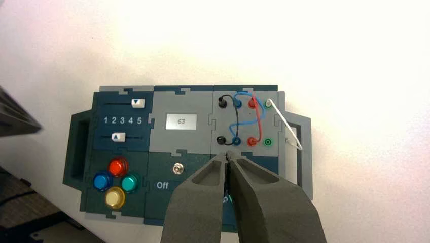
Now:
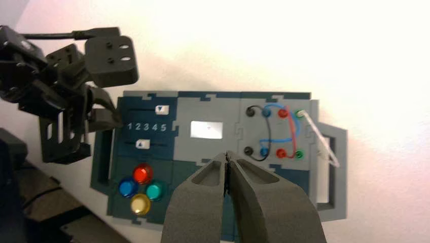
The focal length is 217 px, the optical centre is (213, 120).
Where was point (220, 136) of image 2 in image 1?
[195, 127]
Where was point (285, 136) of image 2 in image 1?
[255, 125]
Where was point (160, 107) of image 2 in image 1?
[136, 100]
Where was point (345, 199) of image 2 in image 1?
[311, 182]
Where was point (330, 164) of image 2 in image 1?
[297, 150]
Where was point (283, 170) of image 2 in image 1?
[254, 157]
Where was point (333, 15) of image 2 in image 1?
[298, 19]
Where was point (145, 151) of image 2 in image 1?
[121, 143]
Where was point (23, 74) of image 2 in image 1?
moved
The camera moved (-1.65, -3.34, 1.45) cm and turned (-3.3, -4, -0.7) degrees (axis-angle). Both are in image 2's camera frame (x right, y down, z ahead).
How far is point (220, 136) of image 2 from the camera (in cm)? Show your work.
In image 1: (195, 127)
Lens distortion: small
Without the rotation = (195, 127) rotated by (3.3, 4, 0.7) degrees = (210, 114)
Disparity in y = 114 - 136 = -22 px
Pixels from centre = 114 - 120 = -6 px
Depth = (focal length * move down - pixels from centre * move ahead) / disparity = (217 * (-3.34) - (-6) * 1.45) / (-22) = (-724.78 - (-8.7)) / (-22) = -716.08 / (-22) = 32.5 cm
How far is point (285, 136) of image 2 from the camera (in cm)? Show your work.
In image 1: (255, 125)
Lens distortion: small
Without the rotation = (255, 125) rotated by (3.3, 4, 0.7) degrees = (271, 113)
Disparity in y = 113 - 136 = -23 px
Pixels from centre = 113 - 120 = -7 px
Depth = (focal length * move down - pixels from centre * move ahead) / disparity = (217 * (-3.34) - (-7) * 1.45) / (-23) = (-724.78 - (-10.15)) / (-23) = -714.63 / (-23) = 31.1 cm
